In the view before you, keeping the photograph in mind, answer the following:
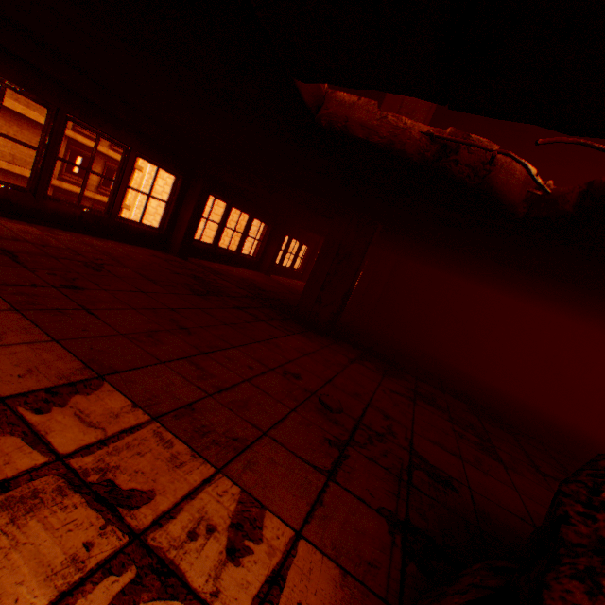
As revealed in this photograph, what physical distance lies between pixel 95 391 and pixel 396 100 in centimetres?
699

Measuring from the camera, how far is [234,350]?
3.61m

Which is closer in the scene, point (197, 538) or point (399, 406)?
point (197, 538)

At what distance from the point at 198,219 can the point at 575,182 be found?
9676 mm

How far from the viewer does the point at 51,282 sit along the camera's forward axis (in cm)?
332

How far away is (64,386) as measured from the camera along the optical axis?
1.92 meters

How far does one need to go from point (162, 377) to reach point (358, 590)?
1.89 meters

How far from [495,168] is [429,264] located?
280 inches

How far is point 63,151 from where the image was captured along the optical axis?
61.4 ft

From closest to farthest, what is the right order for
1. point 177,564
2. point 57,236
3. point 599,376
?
point 177,564 → point 57,236 → point 599,376

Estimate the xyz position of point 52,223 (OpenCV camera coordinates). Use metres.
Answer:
(-4.67, -1.47, 5.65)

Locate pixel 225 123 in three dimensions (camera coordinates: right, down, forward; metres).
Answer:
(-1.12, -2.60, 4.38)

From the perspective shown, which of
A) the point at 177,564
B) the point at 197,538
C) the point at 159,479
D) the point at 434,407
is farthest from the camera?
the point at 434,407

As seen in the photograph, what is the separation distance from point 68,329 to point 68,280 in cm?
137

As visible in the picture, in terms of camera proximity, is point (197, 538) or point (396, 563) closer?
point (197, 538)

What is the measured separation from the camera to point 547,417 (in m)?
7.91

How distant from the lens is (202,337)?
3.57 metres

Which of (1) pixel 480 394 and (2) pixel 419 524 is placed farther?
(1) pixel 480 394

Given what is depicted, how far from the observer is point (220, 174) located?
24.9 ft

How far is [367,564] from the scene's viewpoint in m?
1.58

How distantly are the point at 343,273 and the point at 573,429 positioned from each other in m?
7.28

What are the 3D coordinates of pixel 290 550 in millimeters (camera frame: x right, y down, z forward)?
(-58, 1217, 1483)

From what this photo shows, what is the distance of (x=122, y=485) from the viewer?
4.76 feet
